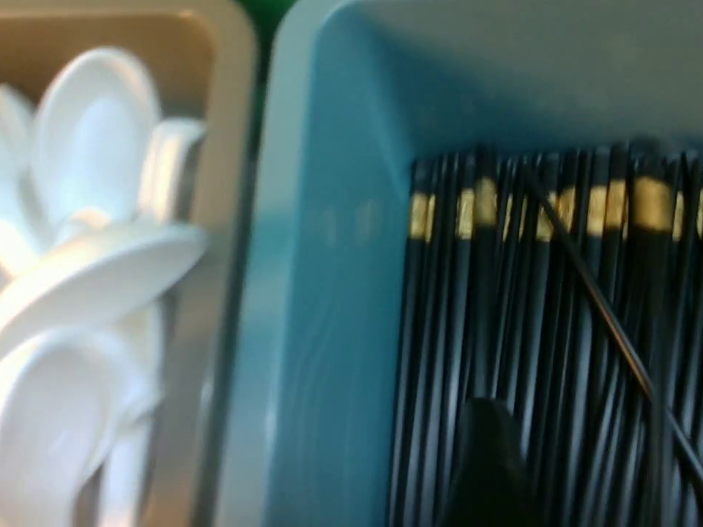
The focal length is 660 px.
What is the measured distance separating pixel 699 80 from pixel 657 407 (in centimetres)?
12.2

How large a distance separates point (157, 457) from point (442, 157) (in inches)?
6.59

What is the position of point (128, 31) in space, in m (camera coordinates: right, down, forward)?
(-0.074, -0.077, 0.229)

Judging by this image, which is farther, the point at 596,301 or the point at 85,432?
the point at 596,301

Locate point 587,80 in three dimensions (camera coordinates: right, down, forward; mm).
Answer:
(90, -70, 250)

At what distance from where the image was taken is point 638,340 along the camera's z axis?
24.0 centimetres

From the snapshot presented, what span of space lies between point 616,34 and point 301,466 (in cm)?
17.9

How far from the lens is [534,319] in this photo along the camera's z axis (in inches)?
9.94

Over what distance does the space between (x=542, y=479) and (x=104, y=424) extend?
0.148 meters

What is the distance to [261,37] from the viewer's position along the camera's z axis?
22.3 centimetres

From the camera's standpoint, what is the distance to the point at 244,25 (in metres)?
0.220

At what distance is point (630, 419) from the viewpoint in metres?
0.233

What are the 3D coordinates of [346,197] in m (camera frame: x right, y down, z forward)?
(-0.002, -0.023, 0.227)

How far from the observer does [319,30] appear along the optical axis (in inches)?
8.50

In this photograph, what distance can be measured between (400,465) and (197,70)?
0.525ft

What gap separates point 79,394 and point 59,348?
15 mm

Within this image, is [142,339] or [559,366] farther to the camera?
[559,366]

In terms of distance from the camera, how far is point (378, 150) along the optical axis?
0.840 ft

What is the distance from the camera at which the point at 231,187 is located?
7.93 inches

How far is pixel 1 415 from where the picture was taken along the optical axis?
16.6 cm
